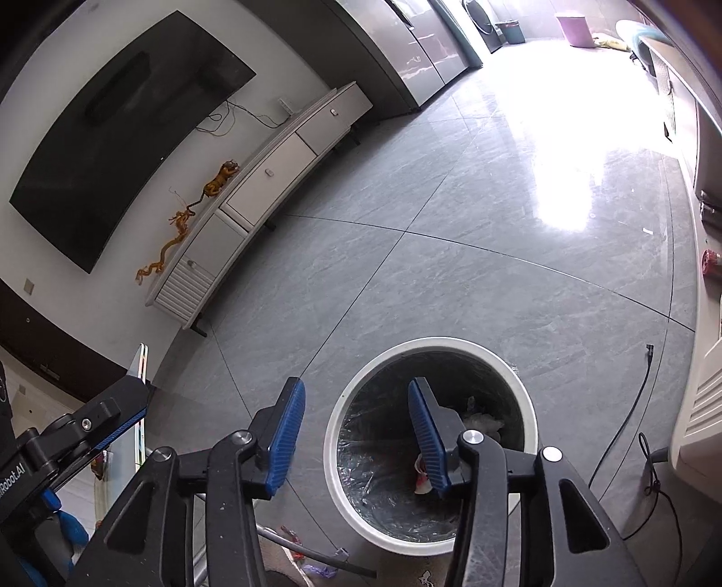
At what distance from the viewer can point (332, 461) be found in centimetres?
31.7

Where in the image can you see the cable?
[632, 407]

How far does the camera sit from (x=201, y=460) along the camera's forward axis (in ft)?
0.219

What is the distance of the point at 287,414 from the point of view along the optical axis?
0.095m

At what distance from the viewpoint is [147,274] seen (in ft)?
4.053

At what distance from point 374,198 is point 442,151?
376 millimetres

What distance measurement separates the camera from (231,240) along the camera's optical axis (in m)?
1.357

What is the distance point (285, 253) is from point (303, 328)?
534 millimetres

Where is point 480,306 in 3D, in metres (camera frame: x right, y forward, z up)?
(0.288, 0.599, 0.019)

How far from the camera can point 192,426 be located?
3.513 feet

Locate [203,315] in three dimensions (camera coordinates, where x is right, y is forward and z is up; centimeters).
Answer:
(-97.6, 159.0, -0.7)

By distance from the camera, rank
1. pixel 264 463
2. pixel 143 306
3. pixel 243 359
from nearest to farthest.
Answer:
pixel 264 463 → pixel 243 359 → pixel 143 306

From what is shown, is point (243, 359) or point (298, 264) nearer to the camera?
point (243, 359)

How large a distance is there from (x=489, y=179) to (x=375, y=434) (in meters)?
0.853

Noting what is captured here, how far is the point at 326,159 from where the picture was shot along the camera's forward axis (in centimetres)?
164.6

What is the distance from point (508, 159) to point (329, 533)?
1261 millimetres

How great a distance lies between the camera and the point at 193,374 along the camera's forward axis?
51.69 inches

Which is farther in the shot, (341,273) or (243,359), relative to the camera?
(243,359)
